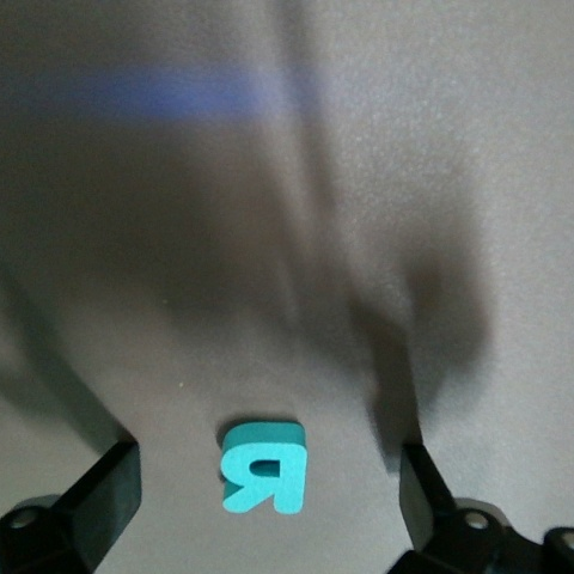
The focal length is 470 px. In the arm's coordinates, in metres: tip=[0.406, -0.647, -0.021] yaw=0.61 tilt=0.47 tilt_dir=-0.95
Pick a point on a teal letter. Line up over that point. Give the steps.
Teal letter: at (263, 465)
Spot straight below the gripper: (271, 467)
Error right in the picture ≈ -0.001 m
Error up in the picture ≈ 0.020 m
Picture right, in the arm's axes = (cos(yaw), sin(yaw)) = (cos(0.61), sin(0.61)) = (0.820, 0.573)
Picture up, in the arm's axes = (-sin(yaw), cos(yaw)) = (-0.573, 0.820)
Move = error right * picture right + error up * picture up = -0.001 * (0.820, 0.573) + 0.020 * (-0.573, 0.820) = (-0.012, 0.016) m
New position = tip + move = (0.406, -0.647) + (-0.012, 0.016) = (0.394, -0.631) m
Length of the move = sqrt((-0.012)^2 + 0.016^2) = 0.02000 m
Lined up to begin with (within 0.02 m)? 0.02000 >= 0.02, so no
